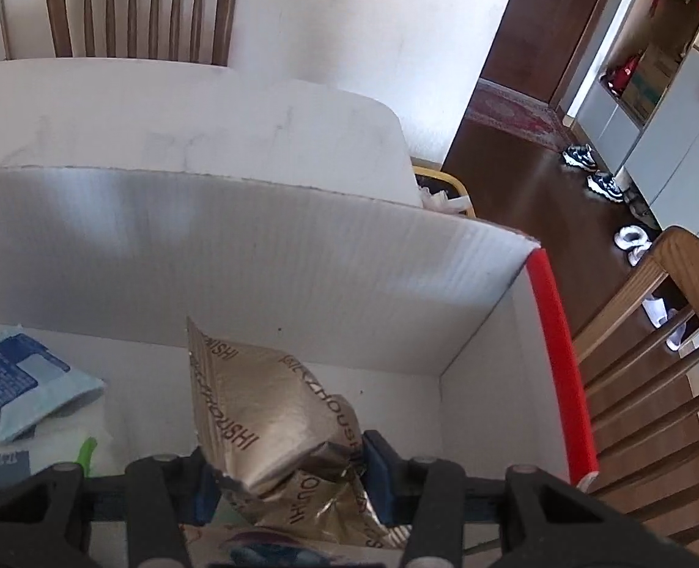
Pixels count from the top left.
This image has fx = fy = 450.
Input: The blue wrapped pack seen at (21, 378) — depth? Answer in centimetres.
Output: Around 14.6 cm
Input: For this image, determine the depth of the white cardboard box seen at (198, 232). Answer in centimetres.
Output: Around 16.3 cm
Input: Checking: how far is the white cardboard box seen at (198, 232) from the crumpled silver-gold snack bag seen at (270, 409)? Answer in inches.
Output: Around 3.1 in
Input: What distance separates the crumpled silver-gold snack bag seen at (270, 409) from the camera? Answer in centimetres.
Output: Around 11.7 cm
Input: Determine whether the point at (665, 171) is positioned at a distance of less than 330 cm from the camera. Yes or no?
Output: Yes
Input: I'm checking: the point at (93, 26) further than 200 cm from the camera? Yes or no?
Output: No
